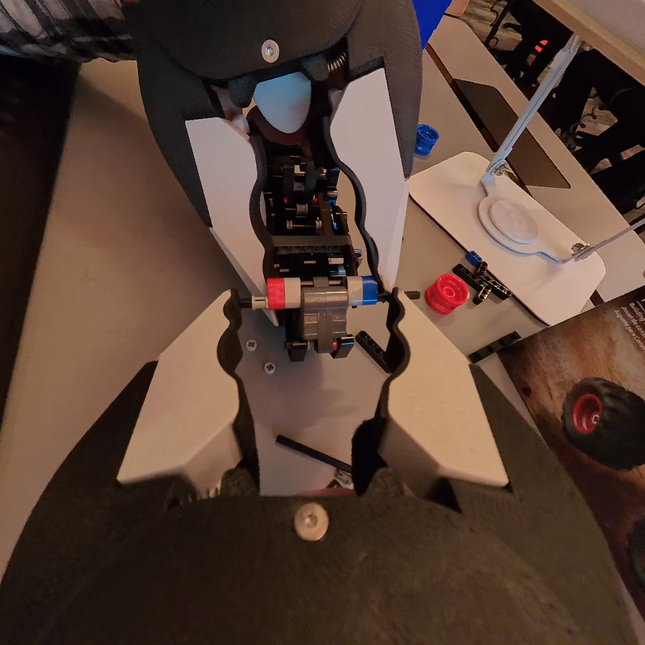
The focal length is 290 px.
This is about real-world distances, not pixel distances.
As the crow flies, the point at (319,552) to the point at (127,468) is 4.3 cm.
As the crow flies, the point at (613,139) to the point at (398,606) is 243.4 cm.
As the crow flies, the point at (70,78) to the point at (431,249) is 37.5 cm.
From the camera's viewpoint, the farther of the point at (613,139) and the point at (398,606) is the point at (613,139).
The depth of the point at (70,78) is 25.8 cm.
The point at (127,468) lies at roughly 6.0 cm from the camera.
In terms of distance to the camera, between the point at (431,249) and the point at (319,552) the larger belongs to the point at (431,249).
